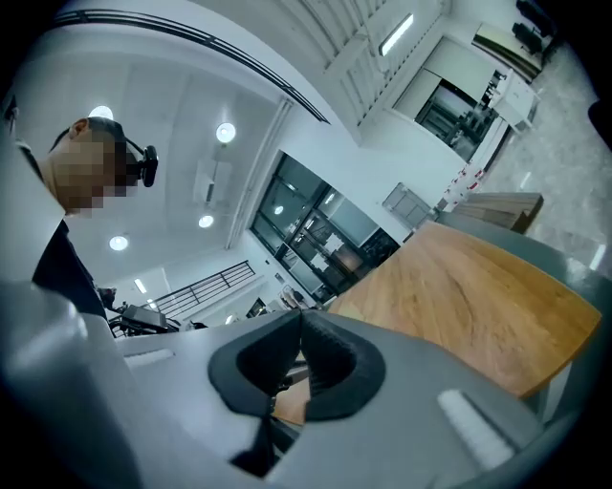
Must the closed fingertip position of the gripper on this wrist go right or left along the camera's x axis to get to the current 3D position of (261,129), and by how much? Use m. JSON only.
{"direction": "left", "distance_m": 1.245}

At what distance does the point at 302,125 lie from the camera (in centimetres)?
317.8

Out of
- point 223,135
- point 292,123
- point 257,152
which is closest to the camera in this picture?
point 223,135

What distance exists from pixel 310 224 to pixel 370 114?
3164mm

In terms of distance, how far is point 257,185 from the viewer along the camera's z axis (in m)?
4.357

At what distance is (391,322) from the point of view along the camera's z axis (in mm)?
366

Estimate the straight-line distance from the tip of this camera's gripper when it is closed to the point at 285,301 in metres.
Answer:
5.064

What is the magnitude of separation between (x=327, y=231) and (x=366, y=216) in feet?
3.694

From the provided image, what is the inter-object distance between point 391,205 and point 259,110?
12.968 ft

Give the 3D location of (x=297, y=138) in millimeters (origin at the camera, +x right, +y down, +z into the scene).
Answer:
(-218, -2729, 3373)

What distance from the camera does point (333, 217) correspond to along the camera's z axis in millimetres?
3815

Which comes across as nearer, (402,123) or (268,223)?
(402,123)

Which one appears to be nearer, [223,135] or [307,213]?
[223,135]

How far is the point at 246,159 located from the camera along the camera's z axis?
3932 mm

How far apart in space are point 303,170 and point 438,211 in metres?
3.494

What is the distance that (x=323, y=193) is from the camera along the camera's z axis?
3756 millimetres

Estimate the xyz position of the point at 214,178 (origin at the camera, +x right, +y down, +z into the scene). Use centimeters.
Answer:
(-259.6, -180.5, 352.5)

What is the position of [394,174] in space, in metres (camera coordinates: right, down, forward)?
(1.774, -1.353, 2.492)

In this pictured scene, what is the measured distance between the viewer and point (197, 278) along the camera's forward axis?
4141 mm

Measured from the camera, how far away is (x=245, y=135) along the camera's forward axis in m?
3.267

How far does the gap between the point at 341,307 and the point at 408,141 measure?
10.730 ft

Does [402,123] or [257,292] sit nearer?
[402,123]

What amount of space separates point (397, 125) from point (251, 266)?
6.316 meters

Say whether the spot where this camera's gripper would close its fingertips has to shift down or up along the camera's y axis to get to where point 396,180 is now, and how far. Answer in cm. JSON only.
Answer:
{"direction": "up", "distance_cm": 127.0}

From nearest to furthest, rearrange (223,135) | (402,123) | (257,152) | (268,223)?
(402,123) → (223,135) → (257,152) → (268,223)

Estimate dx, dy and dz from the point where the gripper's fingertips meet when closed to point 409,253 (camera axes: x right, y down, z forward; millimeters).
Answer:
(530, 8, 532)

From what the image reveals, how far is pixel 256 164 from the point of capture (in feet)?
12.446
